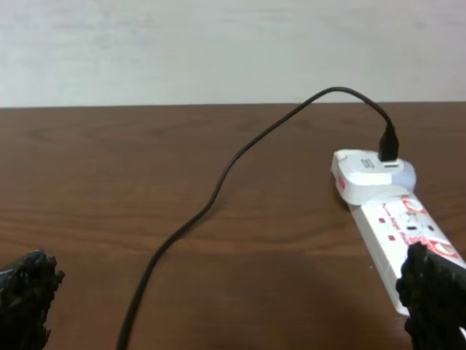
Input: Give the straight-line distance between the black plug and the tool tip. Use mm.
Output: 293 mm
